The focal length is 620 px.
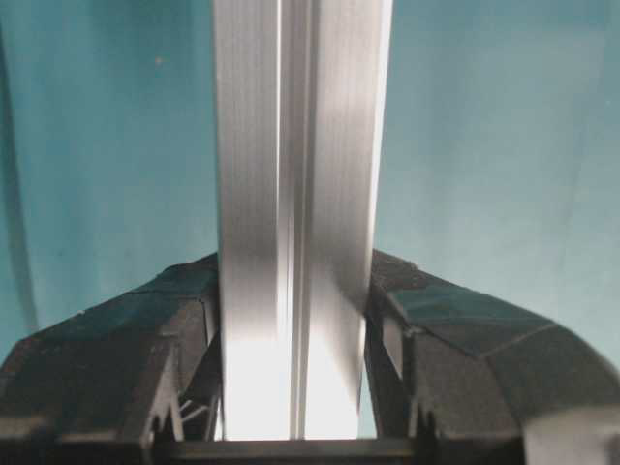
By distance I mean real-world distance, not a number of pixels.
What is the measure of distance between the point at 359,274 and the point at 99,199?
11.92 inches

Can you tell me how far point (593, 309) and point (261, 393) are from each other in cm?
34.6

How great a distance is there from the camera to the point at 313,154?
11.6cm

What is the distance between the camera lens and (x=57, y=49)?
358 mm

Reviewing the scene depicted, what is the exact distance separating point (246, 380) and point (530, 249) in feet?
1.022

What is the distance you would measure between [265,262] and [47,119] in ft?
0.982

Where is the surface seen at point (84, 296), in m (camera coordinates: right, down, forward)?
(-0.144, 0.046, 0.415)

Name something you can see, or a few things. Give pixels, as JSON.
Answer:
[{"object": "rail", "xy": [295, 194]}]

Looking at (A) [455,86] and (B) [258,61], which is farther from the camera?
(A) [455,86]

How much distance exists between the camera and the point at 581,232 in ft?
1.287

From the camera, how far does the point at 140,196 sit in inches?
15.35

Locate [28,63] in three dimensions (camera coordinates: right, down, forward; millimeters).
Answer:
(-159, -97, 360)

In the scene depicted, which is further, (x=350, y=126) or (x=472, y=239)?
(x=472, y=239)

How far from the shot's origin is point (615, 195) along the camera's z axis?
0.383 meters

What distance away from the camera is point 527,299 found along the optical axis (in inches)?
16.07

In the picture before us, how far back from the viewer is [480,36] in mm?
353

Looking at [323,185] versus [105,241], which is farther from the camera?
[105,241]

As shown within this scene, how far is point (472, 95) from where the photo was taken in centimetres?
36.5
